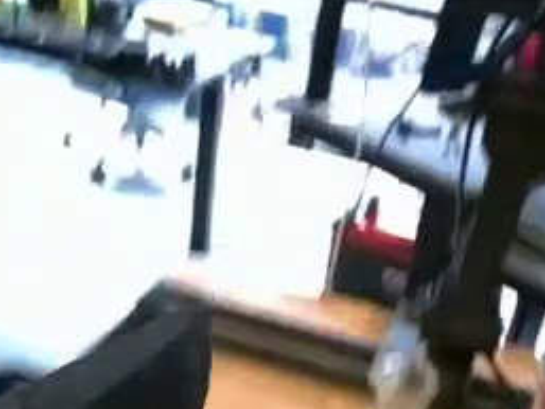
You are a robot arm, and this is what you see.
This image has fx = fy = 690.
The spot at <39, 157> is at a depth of 3.26 m.
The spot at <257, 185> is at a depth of 3.19 m.
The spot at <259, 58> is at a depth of 2.40 m.
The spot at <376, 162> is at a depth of 1.10 m.
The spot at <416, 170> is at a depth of 1.05 m.
